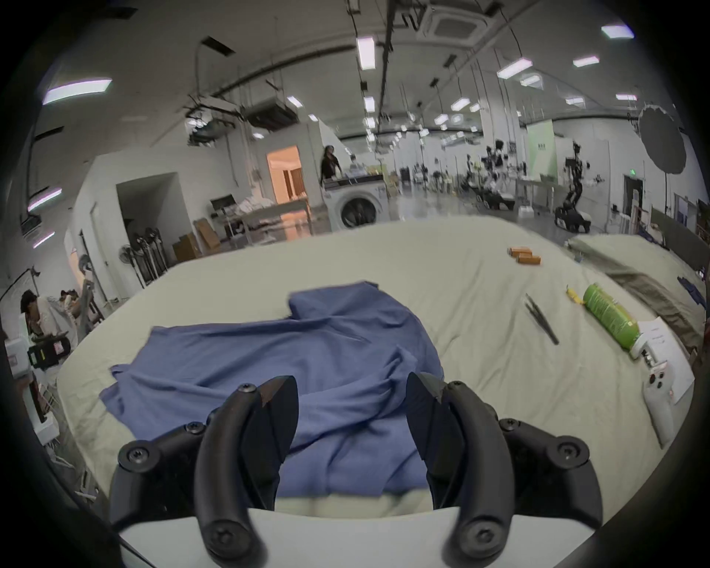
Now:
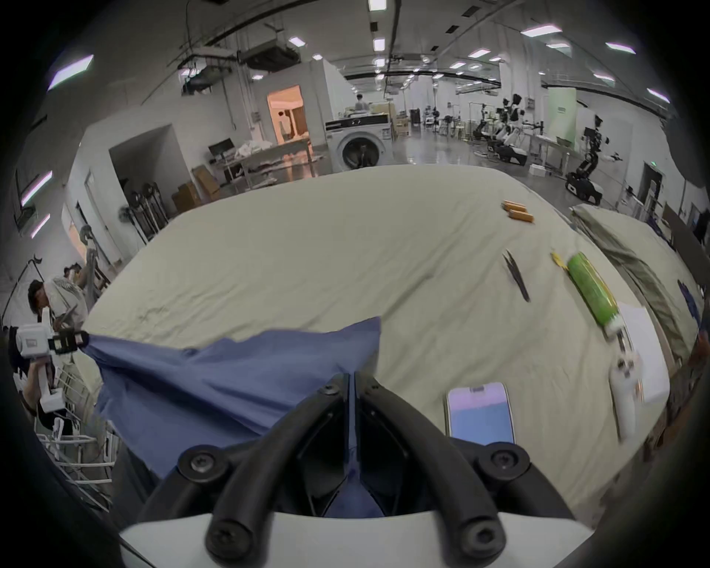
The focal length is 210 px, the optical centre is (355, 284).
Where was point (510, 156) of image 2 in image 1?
[499, 202]
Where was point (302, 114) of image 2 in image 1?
[300, 175]
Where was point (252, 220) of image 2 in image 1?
[254, 277]
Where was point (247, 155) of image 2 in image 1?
[248, 211]
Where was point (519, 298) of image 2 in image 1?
[549, 343]
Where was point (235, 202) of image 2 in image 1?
[235, 257]
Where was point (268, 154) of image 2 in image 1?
[268, 212]
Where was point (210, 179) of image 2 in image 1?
[211, 233]
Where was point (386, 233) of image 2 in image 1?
[402, 291]
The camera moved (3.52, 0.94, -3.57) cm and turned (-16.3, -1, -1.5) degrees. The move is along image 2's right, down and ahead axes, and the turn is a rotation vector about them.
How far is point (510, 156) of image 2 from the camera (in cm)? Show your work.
Same point in image 1: (499, 202)
Lens distortion: too large to triangulate
Depth ≈ 294.4 cm
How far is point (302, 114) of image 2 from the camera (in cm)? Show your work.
Same point in image 1: (300, 175)
Lens distortion: too large to triangulate
Depth ≈ 514.1 cm
